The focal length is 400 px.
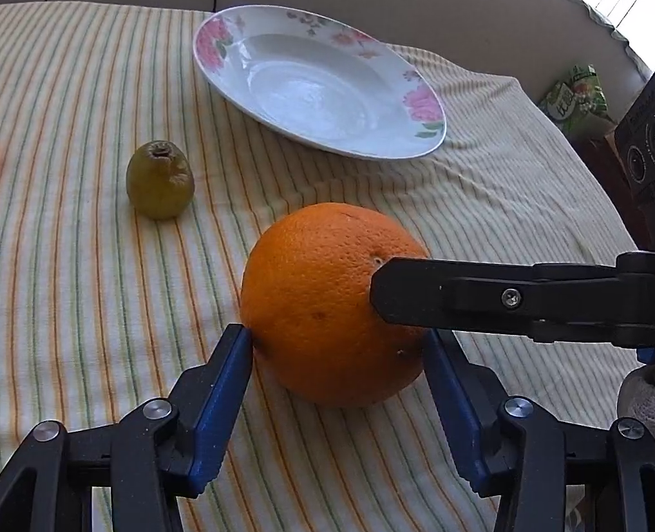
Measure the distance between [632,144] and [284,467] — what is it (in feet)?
0.643

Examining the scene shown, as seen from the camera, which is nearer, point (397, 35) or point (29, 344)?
point (29, 344)

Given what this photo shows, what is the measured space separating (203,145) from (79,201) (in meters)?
0.075

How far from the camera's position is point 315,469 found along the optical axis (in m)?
0.131

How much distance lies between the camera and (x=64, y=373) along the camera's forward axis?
114 millimetres

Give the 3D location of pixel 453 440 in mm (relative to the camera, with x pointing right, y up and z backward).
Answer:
(30, -43, -86)

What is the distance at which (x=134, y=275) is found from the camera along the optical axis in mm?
146

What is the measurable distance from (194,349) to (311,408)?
4.9 centimetres

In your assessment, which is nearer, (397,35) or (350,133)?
(350,133)

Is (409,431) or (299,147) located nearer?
(409,431)

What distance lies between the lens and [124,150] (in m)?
0.178

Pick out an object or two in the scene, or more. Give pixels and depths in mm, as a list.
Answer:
- cloth (89,92): 189 mm
- big orange (327,304): 112 mm

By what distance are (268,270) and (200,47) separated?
158 millimetres

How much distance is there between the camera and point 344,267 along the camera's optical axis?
0.116 metres

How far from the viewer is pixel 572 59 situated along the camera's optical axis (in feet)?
2.214

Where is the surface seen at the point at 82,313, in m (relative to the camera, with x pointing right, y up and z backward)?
(-0.092, -0.020, -0.128)

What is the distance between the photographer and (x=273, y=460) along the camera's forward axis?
0.129 meters

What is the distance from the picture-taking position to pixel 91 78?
19.4cm
